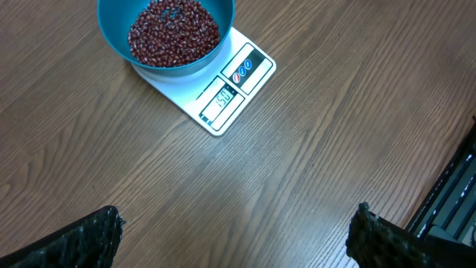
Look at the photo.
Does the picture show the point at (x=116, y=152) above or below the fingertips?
above

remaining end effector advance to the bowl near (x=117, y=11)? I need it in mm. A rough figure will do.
~288 mm

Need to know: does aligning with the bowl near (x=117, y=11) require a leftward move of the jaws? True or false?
true

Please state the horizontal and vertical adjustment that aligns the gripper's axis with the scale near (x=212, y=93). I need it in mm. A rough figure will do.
40 mm left / 32 mm down

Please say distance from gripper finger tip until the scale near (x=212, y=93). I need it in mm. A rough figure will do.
~288 mm

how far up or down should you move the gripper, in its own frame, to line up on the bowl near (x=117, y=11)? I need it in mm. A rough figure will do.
79 mm up

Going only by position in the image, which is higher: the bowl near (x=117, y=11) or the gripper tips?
the bowl near (x=117, y=11)

